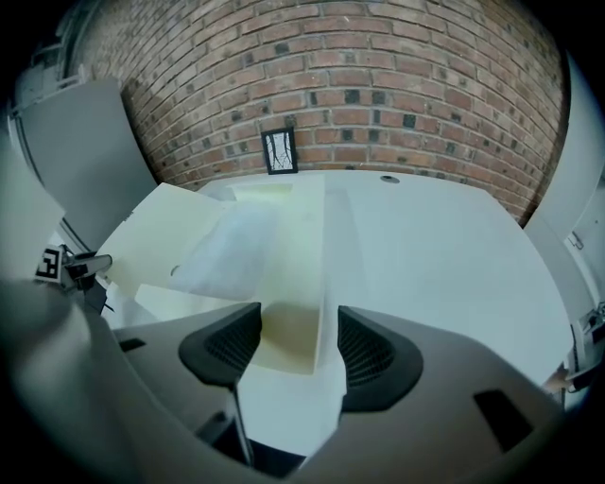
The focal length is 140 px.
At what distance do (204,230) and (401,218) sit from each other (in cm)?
37.0

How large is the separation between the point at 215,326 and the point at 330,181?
1.394 ft

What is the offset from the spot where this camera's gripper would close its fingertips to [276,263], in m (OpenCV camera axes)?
(-0.018, -0.027, 0.038)

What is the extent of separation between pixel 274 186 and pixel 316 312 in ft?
0.900

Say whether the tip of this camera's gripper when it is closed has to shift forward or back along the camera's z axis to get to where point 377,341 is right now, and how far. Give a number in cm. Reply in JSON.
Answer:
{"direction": "back", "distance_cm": 5.4}

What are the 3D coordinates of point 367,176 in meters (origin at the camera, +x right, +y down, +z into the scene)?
(0.206, -0.192, 0.399)

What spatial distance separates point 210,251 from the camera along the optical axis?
0.242 m

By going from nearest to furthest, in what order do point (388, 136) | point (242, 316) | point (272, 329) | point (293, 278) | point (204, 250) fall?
point (242, 316)
point (272, 329)
point (293, 278)
point (204, 250)
point (388, 136)

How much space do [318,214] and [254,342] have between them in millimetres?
159

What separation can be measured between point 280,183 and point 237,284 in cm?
21.5

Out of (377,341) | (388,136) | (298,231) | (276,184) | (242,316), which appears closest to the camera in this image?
(377,341)

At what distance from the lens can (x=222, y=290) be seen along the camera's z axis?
185 mm

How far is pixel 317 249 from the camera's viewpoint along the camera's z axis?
0.146 metres

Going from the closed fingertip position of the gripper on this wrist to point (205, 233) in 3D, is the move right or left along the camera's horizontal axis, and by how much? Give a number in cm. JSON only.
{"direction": "left", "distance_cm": 15.5}

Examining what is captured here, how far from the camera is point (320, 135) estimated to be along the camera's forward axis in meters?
0.398

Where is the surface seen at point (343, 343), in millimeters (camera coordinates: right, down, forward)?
(29, 70, 80)

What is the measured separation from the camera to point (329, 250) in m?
0.224

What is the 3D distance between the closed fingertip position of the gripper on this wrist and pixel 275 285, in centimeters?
2.9

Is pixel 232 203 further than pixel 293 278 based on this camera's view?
Yes

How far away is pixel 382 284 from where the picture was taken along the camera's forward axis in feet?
0.556

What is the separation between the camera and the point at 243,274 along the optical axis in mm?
202

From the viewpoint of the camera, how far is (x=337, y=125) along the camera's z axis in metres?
0.364

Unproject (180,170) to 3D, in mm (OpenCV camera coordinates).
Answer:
(-625, -351, 569)

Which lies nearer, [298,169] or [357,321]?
[357,321]

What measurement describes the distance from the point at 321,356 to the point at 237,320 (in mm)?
108

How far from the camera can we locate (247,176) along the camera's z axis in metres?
0.538

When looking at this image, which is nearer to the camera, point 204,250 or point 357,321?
point 357,321
